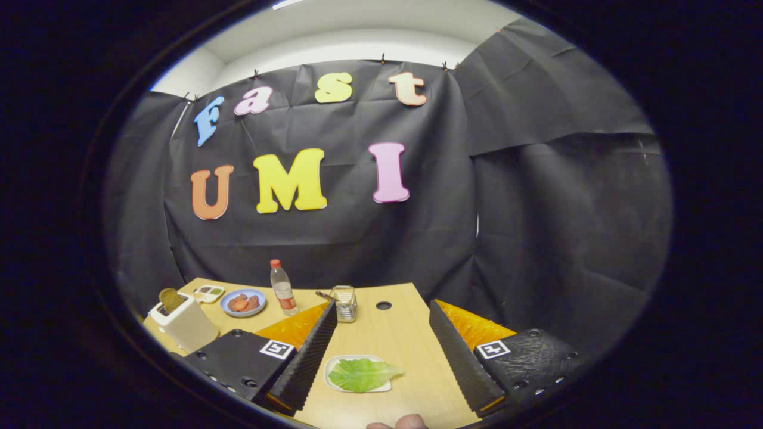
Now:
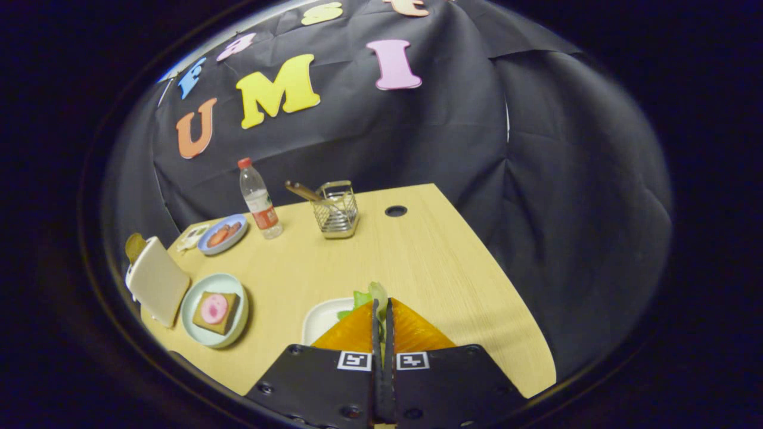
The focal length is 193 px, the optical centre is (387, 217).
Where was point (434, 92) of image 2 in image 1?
[419, 199]
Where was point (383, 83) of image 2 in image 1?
[379, 195]
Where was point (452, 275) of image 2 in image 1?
[420, 348]
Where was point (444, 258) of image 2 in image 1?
[415, 338]
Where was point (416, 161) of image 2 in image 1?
[400, 260]
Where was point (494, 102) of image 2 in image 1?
[467, 207]
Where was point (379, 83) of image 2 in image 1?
[375, 196]
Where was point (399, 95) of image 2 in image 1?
[390, 205]
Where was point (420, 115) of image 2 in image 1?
[406, 222]
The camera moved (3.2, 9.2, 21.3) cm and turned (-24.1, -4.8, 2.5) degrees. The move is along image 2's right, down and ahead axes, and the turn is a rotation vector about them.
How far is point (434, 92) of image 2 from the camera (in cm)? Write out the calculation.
In image 1: (419, 199)
Lens distortion: too large to triangulate
Depth by eye ≈ 54.0 cm
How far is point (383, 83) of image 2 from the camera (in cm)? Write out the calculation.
In image 1: (379, 195)
Lens distortion: too large to triangulate
Depth by eye ≈ 51.1 cm
